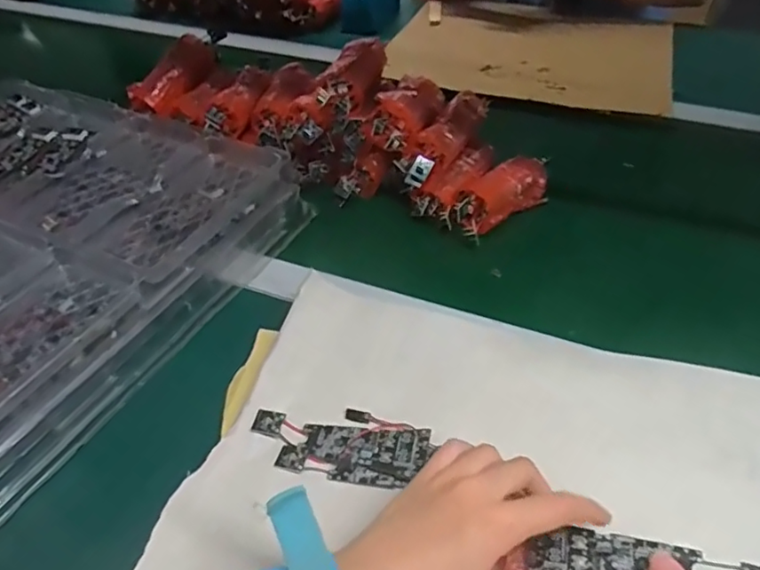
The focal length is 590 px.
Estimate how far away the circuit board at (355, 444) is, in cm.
38.0
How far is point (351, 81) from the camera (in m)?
0.571
